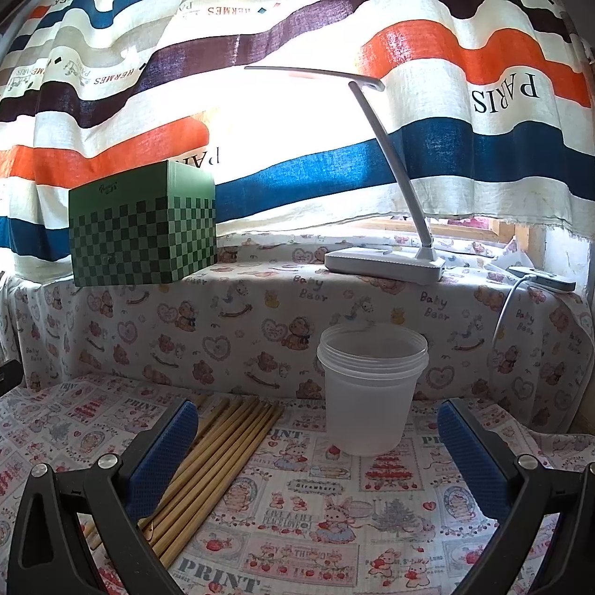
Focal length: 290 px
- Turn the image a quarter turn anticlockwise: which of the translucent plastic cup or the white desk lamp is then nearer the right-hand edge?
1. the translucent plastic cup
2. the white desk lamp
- 1. the translucent plastic cup
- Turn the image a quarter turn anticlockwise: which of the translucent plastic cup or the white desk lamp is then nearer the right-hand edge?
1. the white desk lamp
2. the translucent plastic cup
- 2. the translucent plastic cup
